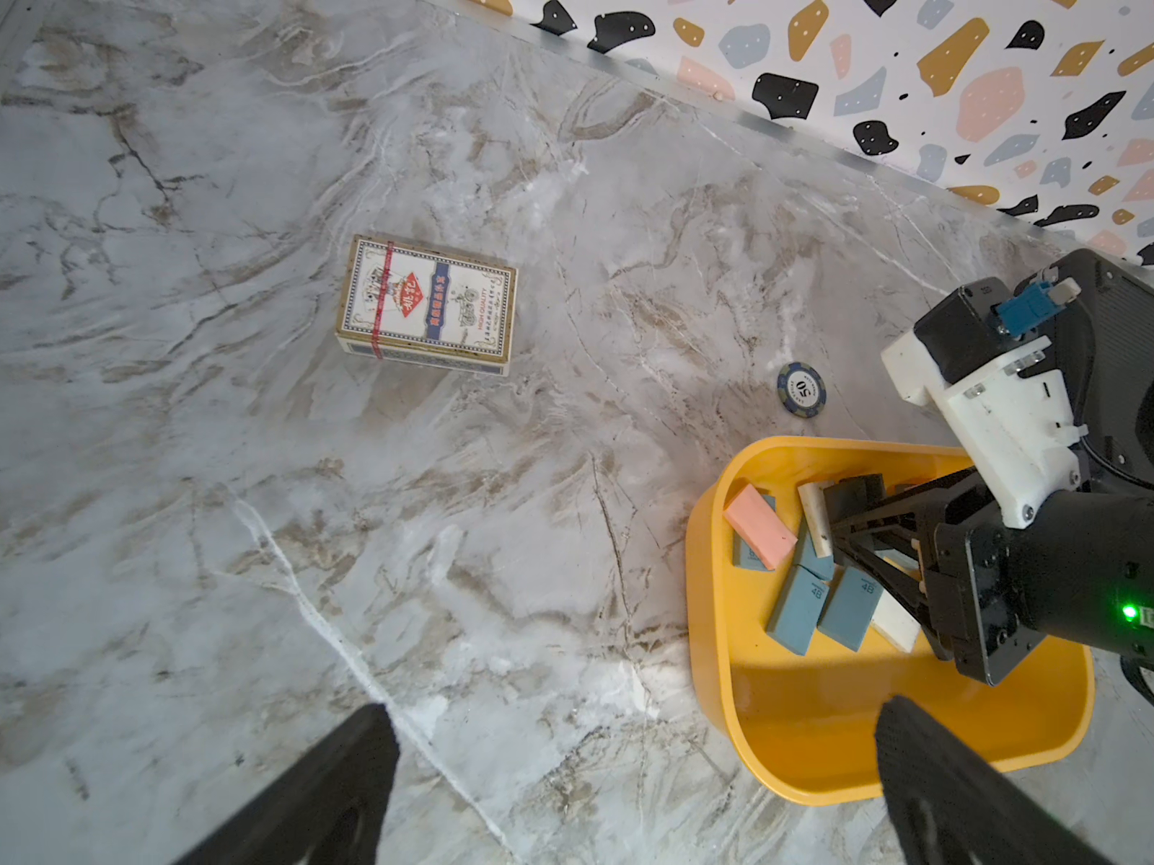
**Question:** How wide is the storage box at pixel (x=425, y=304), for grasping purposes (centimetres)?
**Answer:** about 6.2 cm

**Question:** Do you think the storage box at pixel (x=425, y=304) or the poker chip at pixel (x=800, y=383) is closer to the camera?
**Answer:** the storage box

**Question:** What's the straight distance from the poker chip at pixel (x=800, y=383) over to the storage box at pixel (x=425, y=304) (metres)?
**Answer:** about 0.252 m

